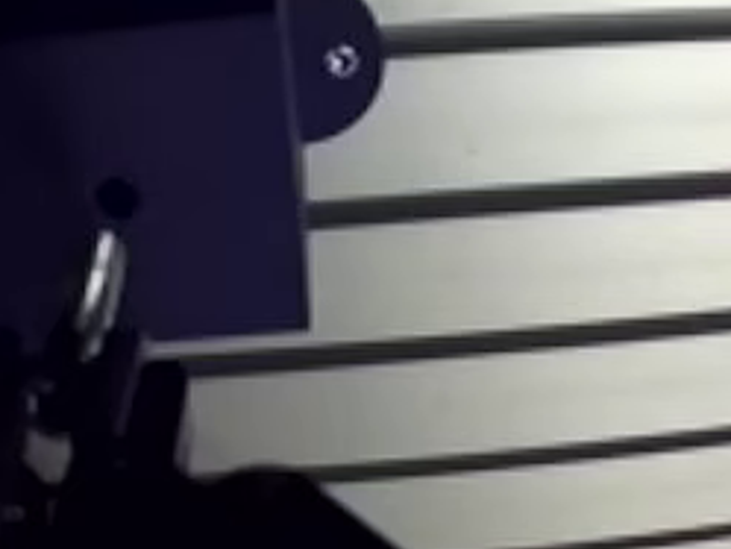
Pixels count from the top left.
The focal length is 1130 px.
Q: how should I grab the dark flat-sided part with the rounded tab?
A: Grip it by its straight edges and keep the fingers clear of the hole and the tab.
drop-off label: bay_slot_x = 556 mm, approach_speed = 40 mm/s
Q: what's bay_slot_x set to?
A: bay_slot_x is set to 556 mm.
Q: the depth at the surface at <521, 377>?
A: 0.351 metres, roughly.
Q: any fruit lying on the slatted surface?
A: No, none there.
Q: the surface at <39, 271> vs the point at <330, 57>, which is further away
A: It would be the point at <330, 57>.
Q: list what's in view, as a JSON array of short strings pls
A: ["dark purple-blue part with a rounded tab", "light surface with dark parallel grooves", "black gripper parts", "shiny metal piece"]
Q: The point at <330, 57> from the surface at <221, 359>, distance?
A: Roughly 0.112 metres.
